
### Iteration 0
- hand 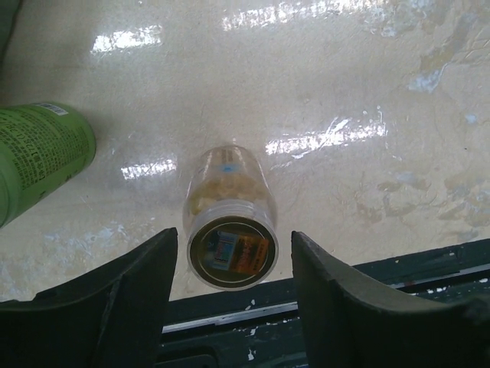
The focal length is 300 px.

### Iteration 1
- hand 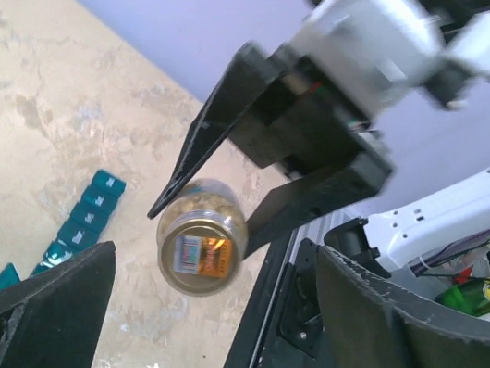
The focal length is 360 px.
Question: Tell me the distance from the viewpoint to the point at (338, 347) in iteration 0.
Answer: 7.2 cm

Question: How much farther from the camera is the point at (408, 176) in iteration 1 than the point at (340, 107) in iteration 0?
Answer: 53.0 cm

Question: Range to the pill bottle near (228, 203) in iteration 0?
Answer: 13.1 cm

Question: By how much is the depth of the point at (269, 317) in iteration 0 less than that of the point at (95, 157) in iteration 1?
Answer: 22.0 cm

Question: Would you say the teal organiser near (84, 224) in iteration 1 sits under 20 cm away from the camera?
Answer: no

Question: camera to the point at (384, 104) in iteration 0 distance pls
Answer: 20.6 cm

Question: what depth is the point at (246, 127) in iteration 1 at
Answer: 23.1 cm

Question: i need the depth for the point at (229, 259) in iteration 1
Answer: 16.8 cm

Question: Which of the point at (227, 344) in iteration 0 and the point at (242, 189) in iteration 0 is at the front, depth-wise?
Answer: the point at (242, 189) in iteration 0

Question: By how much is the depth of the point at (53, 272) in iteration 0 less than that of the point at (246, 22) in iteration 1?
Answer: 43.3 cm

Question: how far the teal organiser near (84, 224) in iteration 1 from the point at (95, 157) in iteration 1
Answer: 12.7 cm

